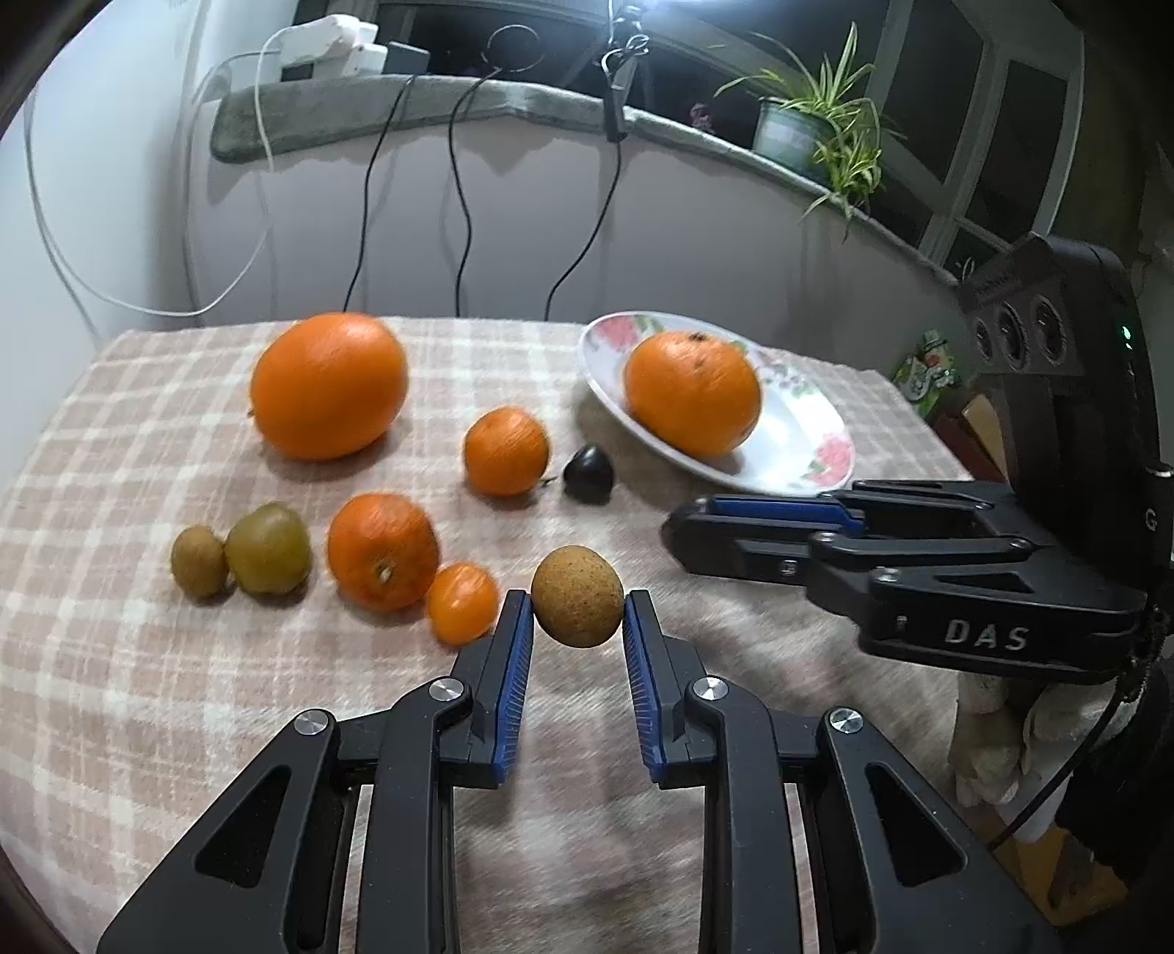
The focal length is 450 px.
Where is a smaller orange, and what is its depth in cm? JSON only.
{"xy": [462, 597], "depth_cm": 13.4}
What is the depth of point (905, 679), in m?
0.16
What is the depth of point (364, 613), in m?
0.14
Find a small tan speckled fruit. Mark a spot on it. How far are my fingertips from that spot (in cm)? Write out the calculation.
Where the fingertips would meet: at (577, 605), depth ≈ 13.1 cm
Small tan speckled fruit: at (577, 591), depth ≈ 11.3 cm
Ahead = object depth - fingertip depth = 11.3 - 13.1 = -1.8 cm
Right of the fingertips ≈ 0.0 cm
Down from the fingertips ≈ -0.8 cm
Total distance = √(ahead² + right² + down²) = √((-1.8)² + 0.0² + (-0.8)²) = 2.0 cm
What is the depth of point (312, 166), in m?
0.30
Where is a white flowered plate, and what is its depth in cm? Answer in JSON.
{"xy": [800, 452], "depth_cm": 25.5}
